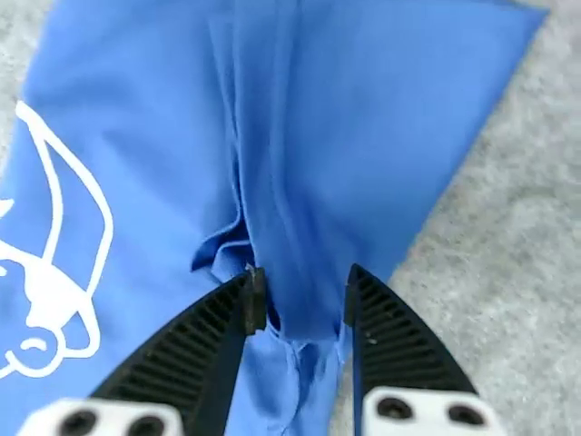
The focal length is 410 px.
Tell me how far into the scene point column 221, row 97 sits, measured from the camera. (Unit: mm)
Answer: 158 mm.
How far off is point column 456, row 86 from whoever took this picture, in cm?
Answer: 15.3 cm.
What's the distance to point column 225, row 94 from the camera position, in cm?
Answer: 15.7 cm.
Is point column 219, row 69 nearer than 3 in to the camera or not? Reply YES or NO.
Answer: NO.
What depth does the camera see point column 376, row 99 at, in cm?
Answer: 15.8 cm.
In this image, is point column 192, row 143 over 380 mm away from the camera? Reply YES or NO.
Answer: NO.
